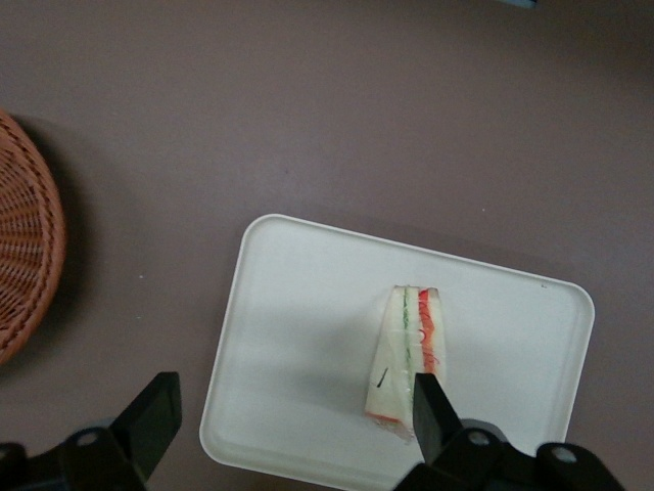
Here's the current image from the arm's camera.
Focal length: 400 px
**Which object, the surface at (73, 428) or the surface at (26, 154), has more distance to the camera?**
The surface at (73, 428), I'd say.

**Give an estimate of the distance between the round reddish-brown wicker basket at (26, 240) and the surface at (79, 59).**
Just about 0.194 m.

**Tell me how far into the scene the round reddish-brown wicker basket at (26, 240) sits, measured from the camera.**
0.395 m.

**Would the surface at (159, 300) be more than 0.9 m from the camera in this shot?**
No

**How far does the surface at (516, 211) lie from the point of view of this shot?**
Its depth is about 0.421 m.

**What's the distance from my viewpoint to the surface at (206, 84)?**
Estimated at 0.413 m.

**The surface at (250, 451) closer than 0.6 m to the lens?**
Yes

